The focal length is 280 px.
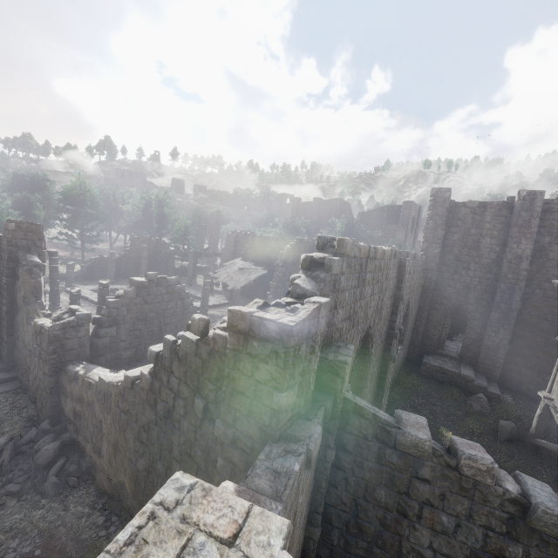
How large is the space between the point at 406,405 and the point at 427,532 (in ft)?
35.4

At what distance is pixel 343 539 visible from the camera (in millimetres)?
6539

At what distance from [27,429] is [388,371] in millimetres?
15163

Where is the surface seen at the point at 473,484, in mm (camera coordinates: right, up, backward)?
(3863, -4071, -5531)

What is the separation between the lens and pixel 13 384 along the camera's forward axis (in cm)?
1315

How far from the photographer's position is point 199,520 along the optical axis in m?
2.49

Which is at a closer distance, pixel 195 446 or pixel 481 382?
pixel 195 446

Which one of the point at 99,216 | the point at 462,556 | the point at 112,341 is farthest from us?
the point at 99,216

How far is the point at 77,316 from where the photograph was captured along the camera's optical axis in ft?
34.5

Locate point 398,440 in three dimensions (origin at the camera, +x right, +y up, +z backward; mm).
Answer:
(2536, -3446, -5945)

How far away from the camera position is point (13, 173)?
47812 millimetres

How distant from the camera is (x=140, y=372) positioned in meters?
7.44

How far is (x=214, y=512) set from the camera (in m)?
2.57

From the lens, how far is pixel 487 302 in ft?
63.1

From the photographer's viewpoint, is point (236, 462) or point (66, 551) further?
point (66, 551)

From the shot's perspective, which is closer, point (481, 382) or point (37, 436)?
point (37, 436)

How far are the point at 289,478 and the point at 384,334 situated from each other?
9.48m

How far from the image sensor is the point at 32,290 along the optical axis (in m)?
12.9

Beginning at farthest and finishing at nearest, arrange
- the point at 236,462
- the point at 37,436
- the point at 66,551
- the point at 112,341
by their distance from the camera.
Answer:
1. the point at 112,341
2. the point at 37,436
3. the point at 66,551
4. the point at 236,462

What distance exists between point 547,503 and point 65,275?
34.2m

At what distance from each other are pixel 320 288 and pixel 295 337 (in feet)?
5.42

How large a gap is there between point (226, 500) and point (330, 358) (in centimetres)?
384

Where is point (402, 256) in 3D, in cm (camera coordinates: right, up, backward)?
(563, 101, -1273)
